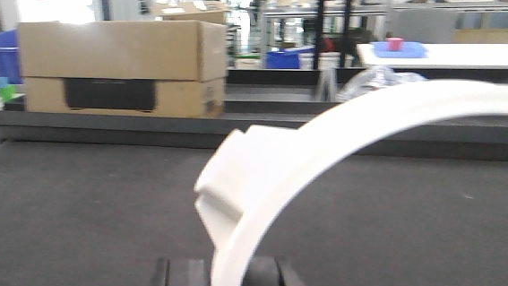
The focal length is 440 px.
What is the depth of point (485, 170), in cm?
87.9
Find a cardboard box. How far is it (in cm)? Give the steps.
Pixel: (142, 68)
Endpoints: (21, 69), (226, 69)
Apparent size = 226 - 21 = 205 px
Actual size: about 50.1 cm
Distance = focal length * actual size / apparent size = 440 * 50.1 / 205 = 107.5 cm
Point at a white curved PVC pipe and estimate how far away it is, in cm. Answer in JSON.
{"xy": [262, 166], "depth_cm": 9.7}
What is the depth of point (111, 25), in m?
1.01
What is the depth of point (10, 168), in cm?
100.3
